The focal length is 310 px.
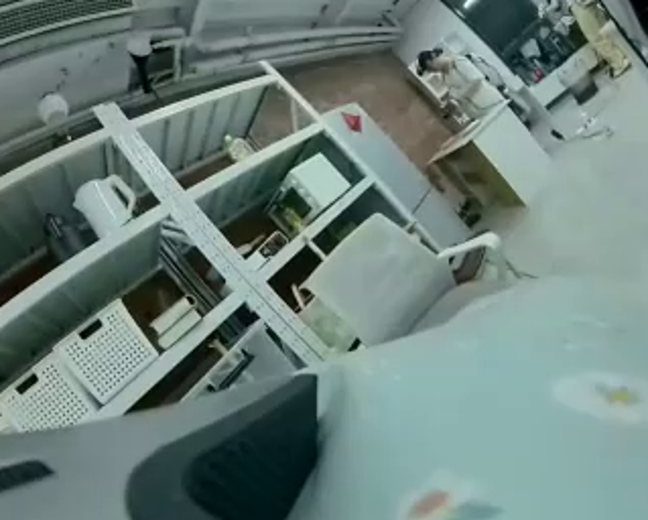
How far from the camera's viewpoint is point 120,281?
123.9cm

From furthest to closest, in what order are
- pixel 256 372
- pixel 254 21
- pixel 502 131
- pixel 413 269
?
pixel 254 21 > pixel 502 131 > pixel 413 269 > pixel 256 372

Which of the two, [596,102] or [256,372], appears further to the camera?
[596,102]

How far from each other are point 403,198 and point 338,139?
537 millimetres

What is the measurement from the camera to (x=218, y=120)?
5.224ft

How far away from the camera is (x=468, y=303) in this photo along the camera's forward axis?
1.027m

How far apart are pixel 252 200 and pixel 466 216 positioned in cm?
227.8

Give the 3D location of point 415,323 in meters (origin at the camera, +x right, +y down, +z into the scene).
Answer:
(0.361, 0.259, 1.182)

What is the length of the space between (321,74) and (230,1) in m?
1.334

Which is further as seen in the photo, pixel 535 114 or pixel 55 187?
pixel 535 114

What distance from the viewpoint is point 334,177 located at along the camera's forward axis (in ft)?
5.083

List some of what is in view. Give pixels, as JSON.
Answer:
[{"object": "cloth", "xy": [618, 421]}]

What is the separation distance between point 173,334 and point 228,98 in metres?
1.232

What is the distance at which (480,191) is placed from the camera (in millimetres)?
2844

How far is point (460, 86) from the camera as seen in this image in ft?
8.055

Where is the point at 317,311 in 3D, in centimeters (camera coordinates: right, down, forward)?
(-2.5, 21.2, 124.2)

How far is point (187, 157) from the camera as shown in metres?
1.701

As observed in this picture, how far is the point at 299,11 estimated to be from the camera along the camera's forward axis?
2.626m
